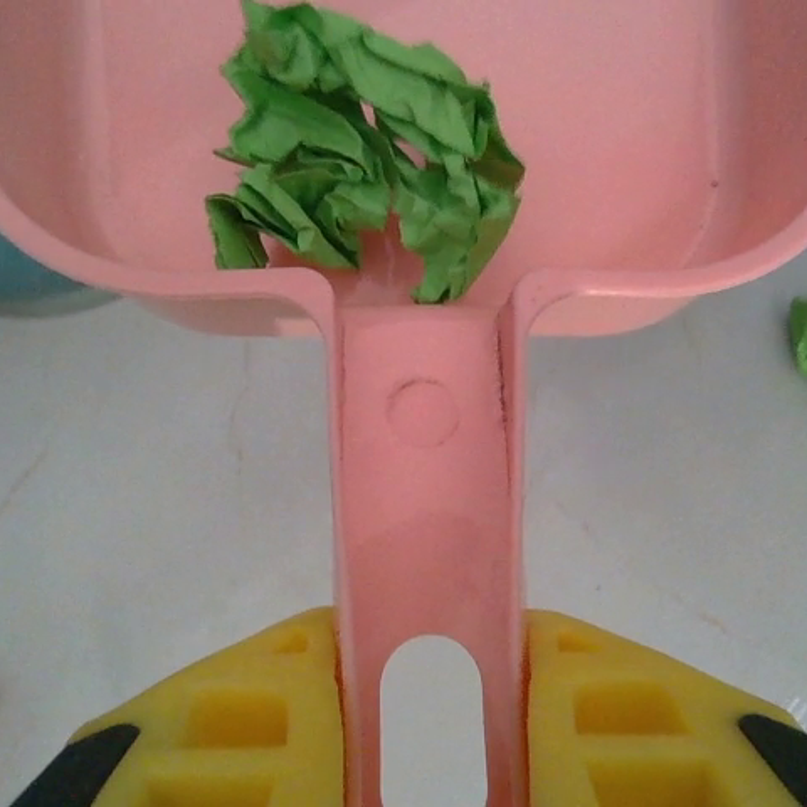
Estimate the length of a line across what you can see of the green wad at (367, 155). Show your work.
True size ≈ 3.6 cm
Opposite edges: (347, 268), (388, 38)
Size in the image = √((388 − 347)² + (268 − 38)²) = 234 px
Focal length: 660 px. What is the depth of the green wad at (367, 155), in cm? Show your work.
Distance from the camera = focal length × true size / size in the image = 660 × 3.6 / 234 = 10.2 cm
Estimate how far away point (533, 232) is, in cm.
12.7
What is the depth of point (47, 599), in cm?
33.1
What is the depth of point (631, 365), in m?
0.38
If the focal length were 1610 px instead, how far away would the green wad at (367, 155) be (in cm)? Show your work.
Distance from the camera = focal length × true size / size in the image = 1610 × 3.6 / 234 = 24.8 cm
